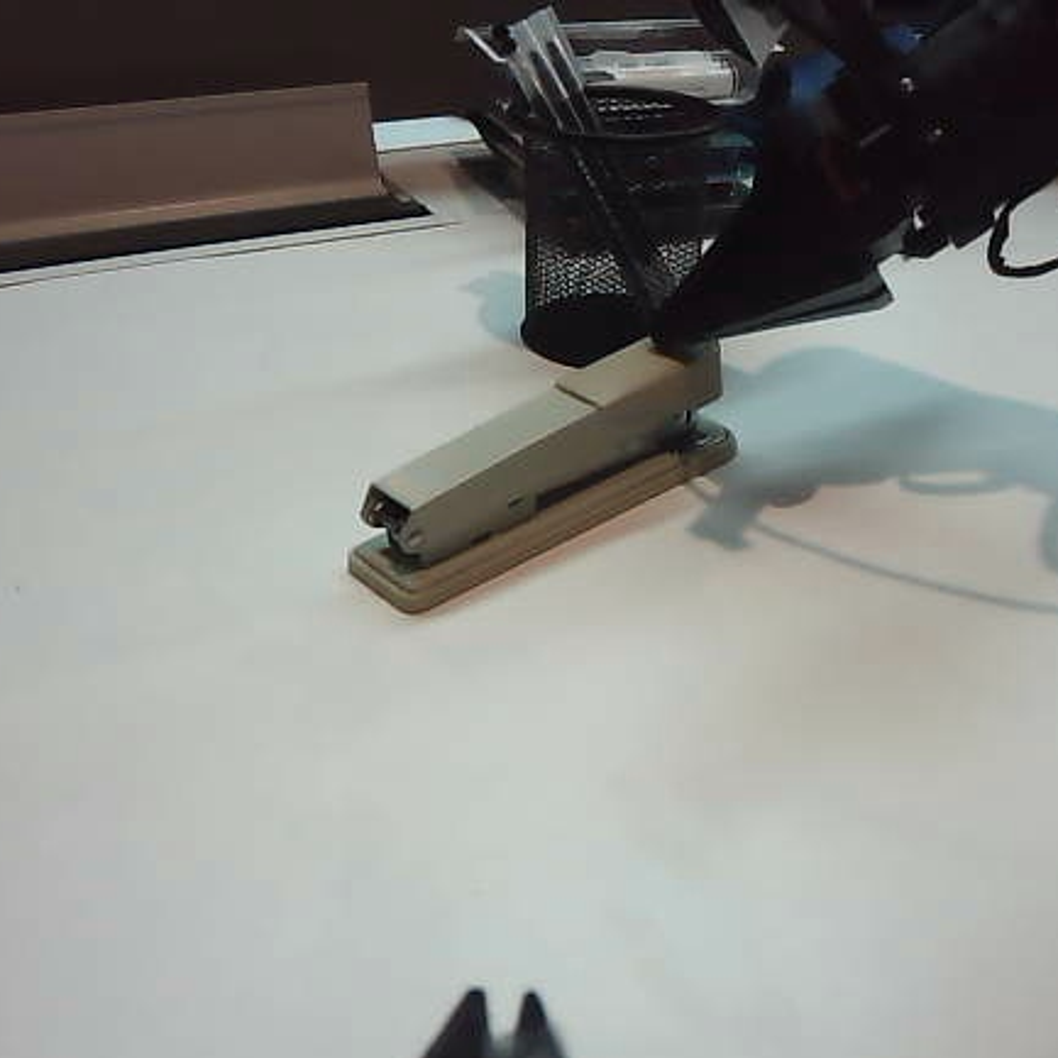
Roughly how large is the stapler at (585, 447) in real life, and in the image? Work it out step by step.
Physical size ≈ 15.2 cm
Edges: (350, 564), (720, 381)
Size in pixels = √((720 − 350)² + (564 − 381)²) = 413 px
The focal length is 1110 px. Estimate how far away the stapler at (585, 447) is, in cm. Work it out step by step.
Distance = focal length × physical size ÷ size in pixels = 1110 × 15.2 ÷ 413 = 40.9 cm
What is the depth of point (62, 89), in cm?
65.1
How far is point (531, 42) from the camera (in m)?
0.48
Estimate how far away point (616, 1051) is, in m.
0.23
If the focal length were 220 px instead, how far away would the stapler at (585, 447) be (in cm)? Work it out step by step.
Distance = focal length × physical size ÷ size in pixels = 220 × 15.2 ÷ 413 = 8.1 cm
